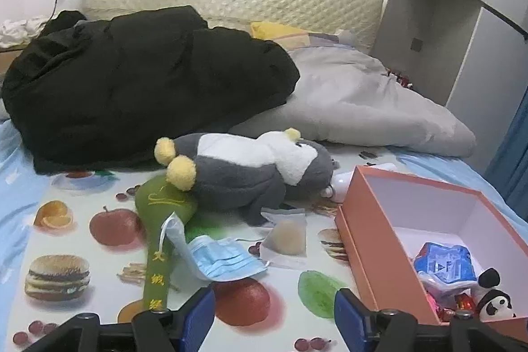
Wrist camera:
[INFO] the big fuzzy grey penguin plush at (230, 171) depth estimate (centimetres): 50.9
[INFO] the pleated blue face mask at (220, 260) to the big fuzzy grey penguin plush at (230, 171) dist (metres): 0.137
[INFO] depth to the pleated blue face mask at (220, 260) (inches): 18.6
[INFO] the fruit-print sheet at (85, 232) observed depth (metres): 0.462
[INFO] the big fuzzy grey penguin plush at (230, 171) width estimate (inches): 5.8
